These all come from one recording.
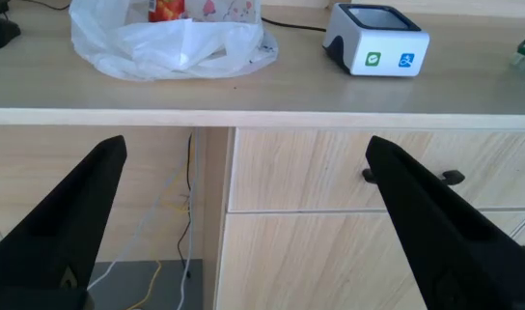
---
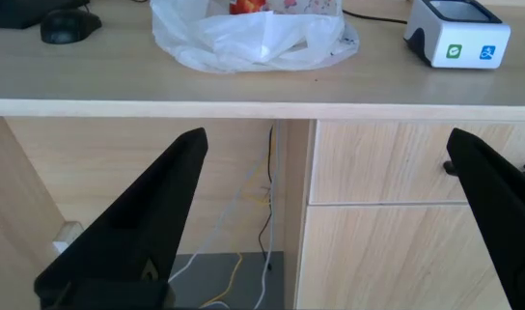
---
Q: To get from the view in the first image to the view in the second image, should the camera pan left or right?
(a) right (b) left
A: b
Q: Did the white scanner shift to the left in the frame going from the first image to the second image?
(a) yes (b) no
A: b
